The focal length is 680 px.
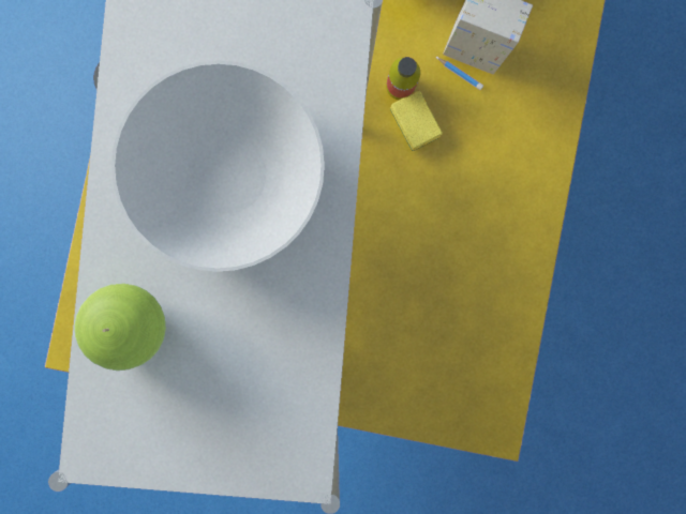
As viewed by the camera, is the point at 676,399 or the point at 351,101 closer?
the point at 351,101

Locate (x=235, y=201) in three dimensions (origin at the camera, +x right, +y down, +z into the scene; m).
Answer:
(-0.102, -0.052, 0.646)

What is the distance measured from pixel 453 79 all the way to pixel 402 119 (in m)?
0.128

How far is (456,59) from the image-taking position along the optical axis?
121.2 centimetres

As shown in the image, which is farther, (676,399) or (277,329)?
(676,399)

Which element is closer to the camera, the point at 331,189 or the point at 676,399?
the point at 331,189

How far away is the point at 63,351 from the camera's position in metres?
1.187

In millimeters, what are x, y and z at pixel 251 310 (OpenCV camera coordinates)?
(-87, 50, 647)

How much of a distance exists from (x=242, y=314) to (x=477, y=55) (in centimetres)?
72.4

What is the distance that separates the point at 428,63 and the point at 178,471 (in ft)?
2.787

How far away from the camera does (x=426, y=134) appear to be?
117.7 centimetres

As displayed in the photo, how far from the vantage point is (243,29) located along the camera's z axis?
0.656m

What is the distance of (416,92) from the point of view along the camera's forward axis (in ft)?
3.869

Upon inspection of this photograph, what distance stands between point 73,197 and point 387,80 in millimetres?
1193

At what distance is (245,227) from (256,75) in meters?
0.139

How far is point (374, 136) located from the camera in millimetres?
1208

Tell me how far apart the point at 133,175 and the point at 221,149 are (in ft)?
0.278

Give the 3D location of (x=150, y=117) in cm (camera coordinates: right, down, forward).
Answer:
(-17.5, -12.8, 62.1)

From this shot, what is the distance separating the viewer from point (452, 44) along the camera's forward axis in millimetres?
1153

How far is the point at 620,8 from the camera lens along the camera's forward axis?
2.032 metres

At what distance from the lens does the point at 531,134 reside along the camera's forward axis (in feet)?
3.977
